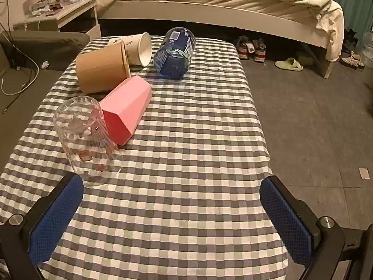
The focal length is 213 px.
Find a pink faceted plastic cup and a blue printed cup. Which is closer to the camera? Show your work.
Pink faceted plastic cup: pixel (126, 108), depth ≈ 27.4 cm
Blue printed cup: pixel (175, 53), depth ≈ 37.4 cm
Depths: 27.4 < 37.4
Answer: pink faceted plastic cup
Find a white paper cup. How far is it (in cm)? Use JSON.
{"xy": [138, 50], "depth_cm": 39.7}
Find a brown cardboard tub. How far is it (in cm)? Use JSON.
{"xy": [102, 70], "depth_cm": 33.0}
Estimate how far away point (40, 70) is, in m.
0.813
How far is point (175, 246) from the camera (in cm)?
19.7
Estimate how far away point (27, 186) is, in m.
0.234
